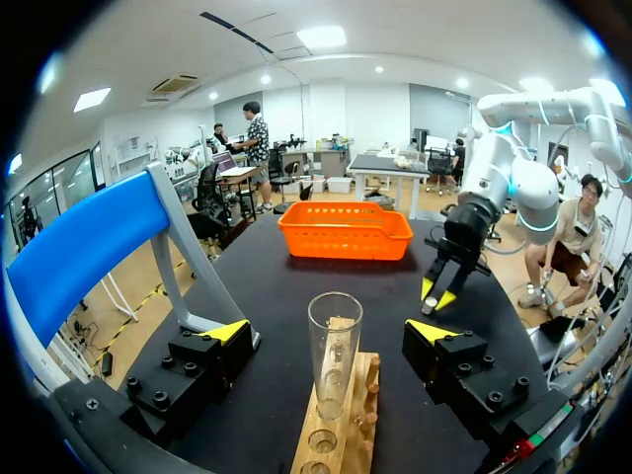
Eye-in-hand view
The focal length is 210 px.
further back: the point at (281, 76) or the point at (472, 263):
point at (281, 76)
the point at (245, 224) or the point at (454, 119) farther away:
point at (454, 119)
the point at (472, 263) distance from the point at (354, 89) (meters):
5.2
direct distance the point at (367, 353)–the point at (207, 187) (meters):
1.6
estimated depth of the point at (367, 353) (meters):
0.3
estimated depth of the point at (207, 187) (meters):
1.4
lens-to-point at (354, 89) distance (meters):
3.9
